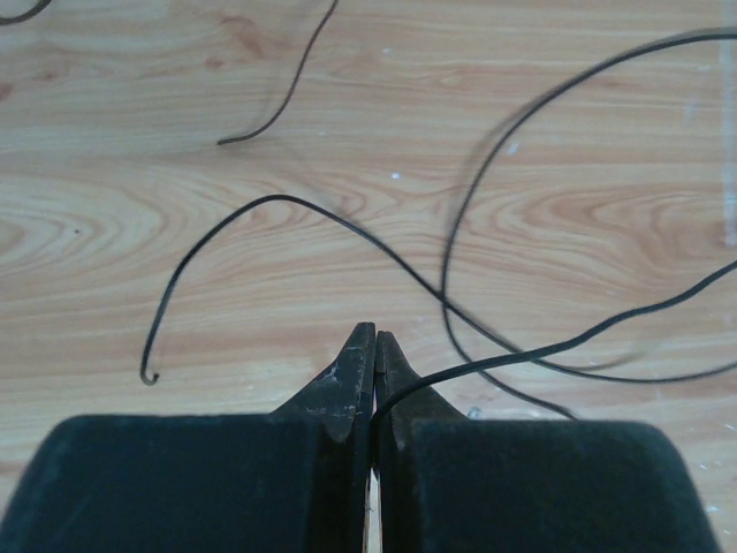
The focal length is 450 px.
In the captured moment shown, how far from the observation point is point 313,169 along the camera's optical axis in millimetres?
228

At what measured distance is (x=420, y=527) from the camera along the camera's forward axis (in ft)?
0.104

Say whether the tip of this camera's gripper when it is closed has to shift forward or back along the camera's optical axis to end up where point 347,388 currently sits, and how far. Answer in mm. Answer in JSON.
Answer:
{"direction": "back", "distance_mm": 58}

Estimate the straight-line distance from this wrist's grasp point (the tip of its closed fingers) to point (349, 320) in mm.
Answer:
95

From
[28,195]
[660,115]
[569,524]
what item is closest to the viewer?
[569,524]

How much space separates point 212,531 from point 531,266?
0.243 m

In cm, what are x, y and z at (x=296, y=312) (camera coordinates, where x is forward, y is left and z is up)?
(23.9, 4.2, -1.7)

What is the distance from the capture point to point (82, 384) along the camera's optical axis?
23.3 cm

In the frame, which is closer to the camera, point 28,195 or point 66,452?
point 66,452

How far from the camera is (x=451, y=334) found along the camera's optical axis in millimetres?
251

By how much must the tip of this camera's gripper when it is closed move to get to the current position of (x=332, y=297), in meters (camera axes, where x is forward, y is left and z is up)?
(0.091, 0.022, 0.009)

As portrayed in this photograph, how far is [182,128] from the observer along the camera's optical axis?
21.7 cm

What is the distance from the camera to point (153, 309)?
230mm

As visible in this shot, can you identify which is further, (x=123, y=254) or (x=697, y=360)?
(x=697, y=360)

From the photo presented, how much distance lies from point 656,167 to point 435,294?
0.470ft

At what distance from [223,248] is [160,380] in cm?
7.9

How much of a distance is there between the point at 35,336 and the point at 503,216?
0.251 metres

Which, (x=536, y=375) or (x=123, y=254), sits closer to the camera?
(x=123, y=254)

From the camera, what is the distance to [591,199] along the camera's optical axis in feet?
0.812

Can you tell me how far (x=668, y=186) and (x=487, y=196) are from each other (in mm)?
107

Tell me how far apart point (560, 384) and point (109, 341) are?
0.250 m

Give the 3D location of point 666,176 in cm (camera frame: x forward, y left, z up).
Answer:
(25.0, -16.4, 5.8)

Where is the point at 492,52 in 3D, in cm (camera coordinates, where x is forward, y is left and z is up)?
(22.8, -6.0, 11.7)

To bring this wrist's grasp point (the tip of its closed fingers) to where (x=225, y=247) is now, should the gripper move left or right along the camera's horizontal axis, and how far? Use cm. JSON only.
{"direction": "left", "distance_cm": 7.6}

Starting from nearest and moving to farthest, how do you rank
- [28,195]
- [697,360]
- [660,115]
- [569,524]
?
[569,524], [28,195], [660,115], [697,360]

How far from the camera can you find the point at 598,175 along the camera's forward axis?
9.67 inches

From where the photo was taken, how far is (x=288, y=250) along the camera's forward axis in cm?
23.3
